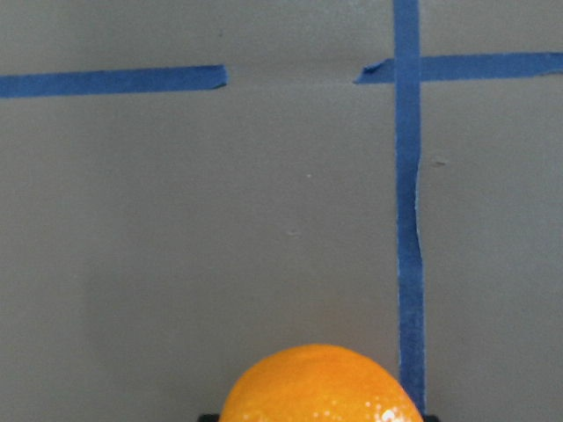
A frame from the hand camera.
- is the spot at pixel (362, 159) closer than 0.29 m to the camera
Return a boolean.
- true
- What distance separates the spot at pixel (191, 36) from the camera?
- 0.170 m
- What's the depth of the spot at pixel (379, 338) in this frame?
- 0.161 m
- Depth of the spot at pixel (395, 128) from the viewer?
- 0.162 m
